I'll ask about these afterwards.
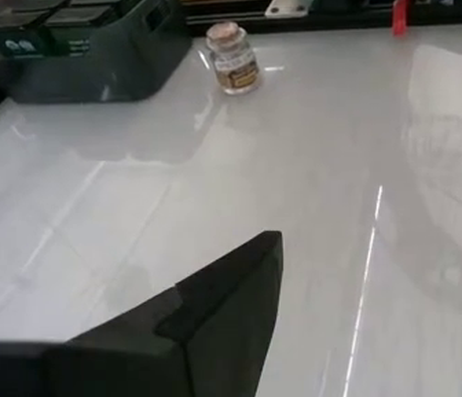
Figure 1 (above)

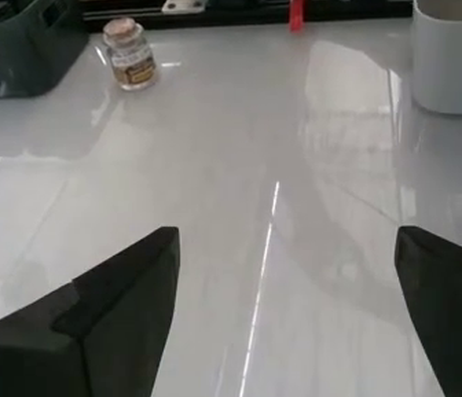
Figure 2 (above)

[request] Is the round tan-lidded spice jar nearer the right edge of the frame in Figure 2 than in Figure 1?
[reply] no
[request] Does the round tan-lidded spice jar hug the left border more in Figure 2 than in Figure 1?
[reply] yes
